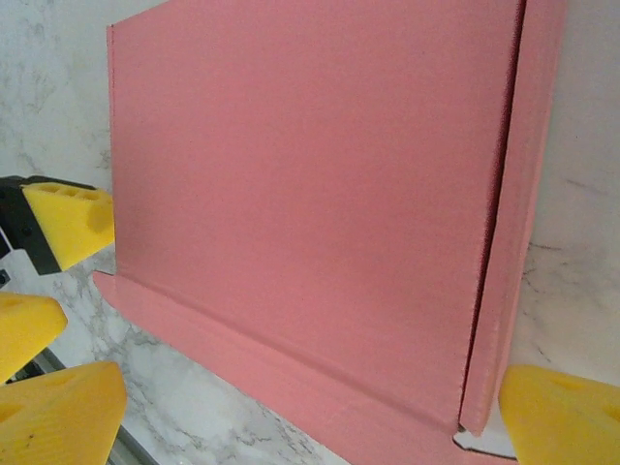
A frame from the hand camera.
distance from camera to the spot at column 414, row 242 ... 9 centimetres
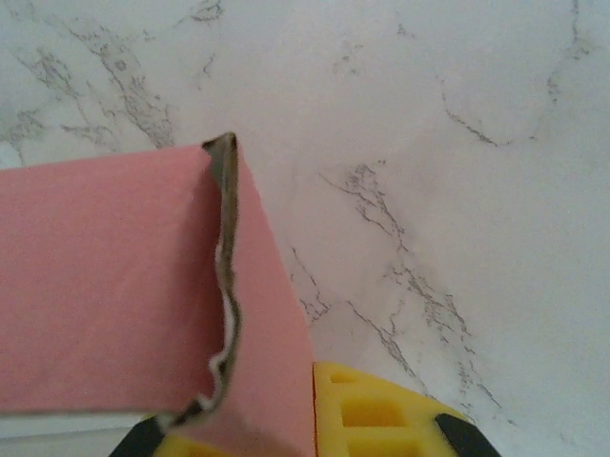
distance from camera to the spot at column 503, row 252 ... 12 centimetres
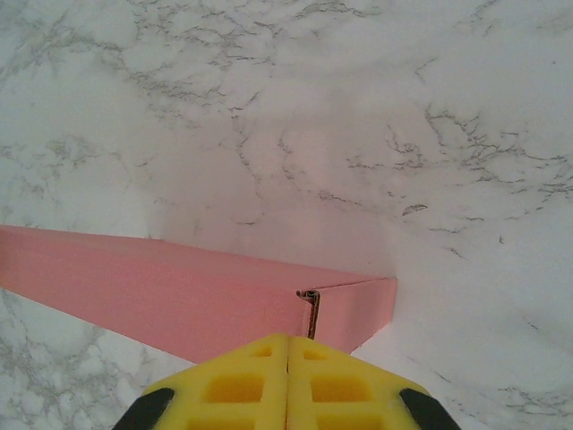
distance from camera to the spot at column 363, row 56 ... 24 centimetres
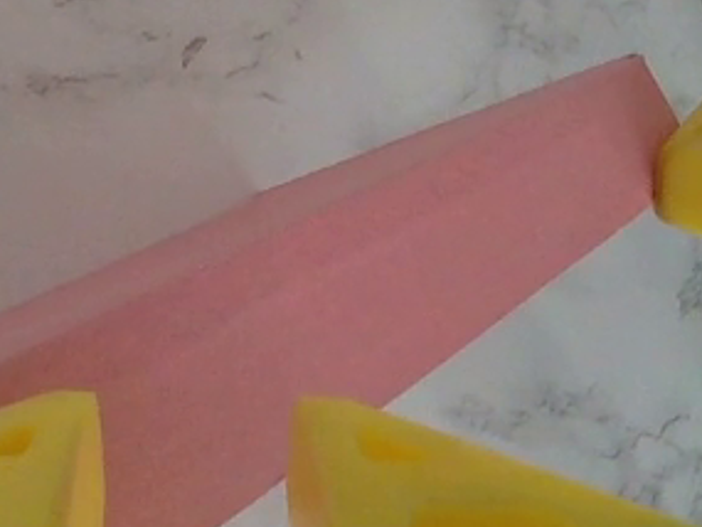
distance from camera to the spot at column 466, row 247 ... 16 centimetres
